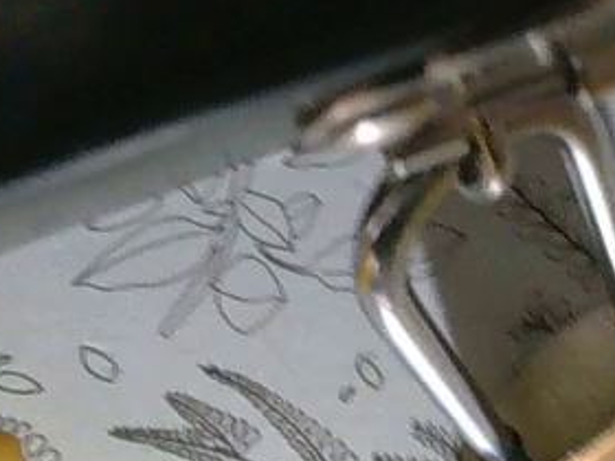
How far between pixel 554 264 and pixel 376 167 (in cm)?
2.8

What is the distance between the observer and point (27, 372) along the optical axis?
4.48 inches

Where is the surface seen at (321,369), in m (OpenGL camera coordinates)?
(0.002, -0.018, -0.115)

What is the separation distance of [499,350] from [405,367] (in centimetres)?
1.5

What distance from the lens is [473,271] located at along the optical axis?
0.115 meters

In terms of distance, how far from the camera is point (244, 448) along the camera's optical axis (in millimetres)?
115

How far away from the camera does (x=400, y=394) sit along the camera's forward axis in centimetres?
11.6

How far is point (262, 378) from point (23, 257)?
1.34 inches

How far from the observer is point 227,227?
4.49 inches

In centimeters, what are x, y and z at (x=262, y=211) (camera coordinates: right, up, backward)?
(-0.6, 0.3, -11.4)

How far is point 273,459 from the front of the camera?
0.379 feet

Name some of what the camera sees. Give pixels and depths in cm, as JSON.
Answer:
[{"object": "padlock", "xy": [576, 396], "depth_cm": 11.3}]

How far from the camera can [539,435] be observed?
0.371 ft

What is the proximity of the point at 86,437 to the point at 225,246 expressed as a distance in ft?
0.097

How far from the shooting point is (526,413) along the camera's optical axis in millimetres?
115
